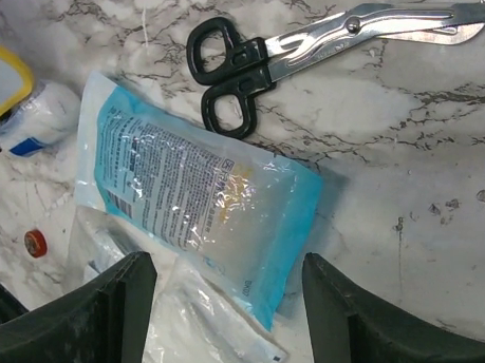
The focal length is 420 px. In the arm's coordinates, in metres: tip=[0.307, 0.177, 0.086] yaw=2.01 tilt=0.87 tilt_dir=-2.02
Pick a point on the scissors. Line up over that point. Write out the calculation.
Scissors: at (323, 42)
Going straight down, the gripper lands at: (302, 227)
Error right in the picture ≈ 0.005 m
Error up in the picture ≈ 0.081 m
Picture right, in the arm's axes = (cos(yaw), sin(yaw)) = (cos(2.01), sin(2.01)) = (-0.425, 0.905)
Picture up, in the arm's axes = (-sin(yaw), cos(yaw)) = (-0.905, -0.425)
Move = error right × picture right + error up × picture up = 0.005 × (-0.425, 0.905) + 0.081 × (-0.905, -0.425) = (-0.075, -0.030) m
Target = tip + move = (0.307, 0.177) + (-0.075, -0.030) = (0.232, 0.147) m
Distance to move = √((-0.075)² + (-0.030)²) = 0.081 m
Lined up already (within 0.02 m)? 0.081 ≥ 0.02, so no
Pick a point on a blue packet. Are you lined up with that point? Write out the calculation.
Blue packet: at (197, 201)
Going straight down, the gripper lands at: (302, 227)
Error right in the picture ≈ -0.061 m
Error up in the picture ≈ 0.007 m
Picture right, in the arm's axes = (cos(yaw), sin(yaw)) = (cos(2.01), sin(2.01)) = (-0.425, 0.905)
Picture up, in the arm's axes = (-sin(yaw), cos(yaw)) = (-0.905, -0.425)
Move = error right × picture right + error up × picture up = -0.061 × (-0.425, 0.905) + 0.007 × (-0.905, -0.425) = (0.020, -0.058) m
Target = tip + move = (0.307, 0.177) + (0.020, -0.058) = (0.327, 0.119) m
Distance to move = √(0.020² + (-0.058)²) = 0.061 m
Lined up (within 0.02 m)? 0.061 ≥ 0.02, so no
